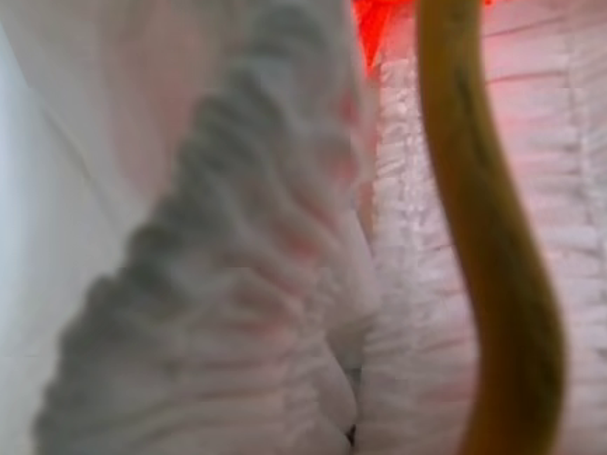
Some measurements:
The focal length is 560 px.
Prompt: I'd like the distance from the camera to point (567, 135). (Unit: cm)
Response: about 10.3 cm

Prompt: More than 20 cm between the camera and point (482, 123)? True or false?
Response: false

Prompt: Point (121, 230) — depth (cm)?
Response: about 16.1 cm

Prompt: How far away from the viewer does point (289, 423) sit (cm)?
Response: about 10.6 cm

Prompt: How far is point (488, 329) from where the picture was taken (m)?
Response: about 0.088 m

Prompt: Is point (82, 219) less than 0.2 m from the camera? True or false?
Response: true

